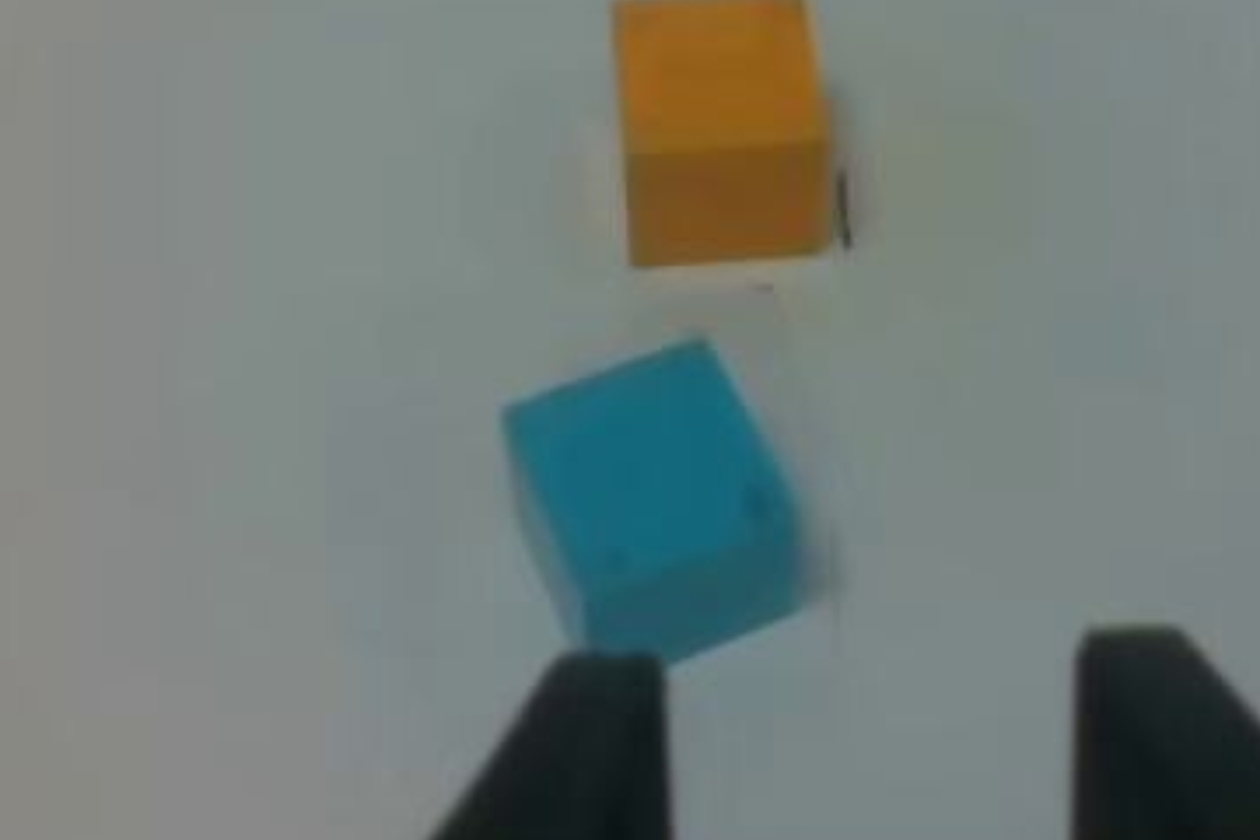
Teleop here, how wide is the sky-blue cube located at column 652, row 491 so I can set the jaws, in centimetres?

4.4 cm

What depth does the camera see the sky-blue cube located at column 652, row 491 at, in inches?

14.5 in from the camera.

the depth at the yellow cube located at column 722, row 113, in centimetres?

Depth: 41.9 cm.

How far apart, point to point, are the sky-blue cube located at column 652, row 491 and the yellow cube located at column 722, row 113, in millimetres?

About 86 mm apart.

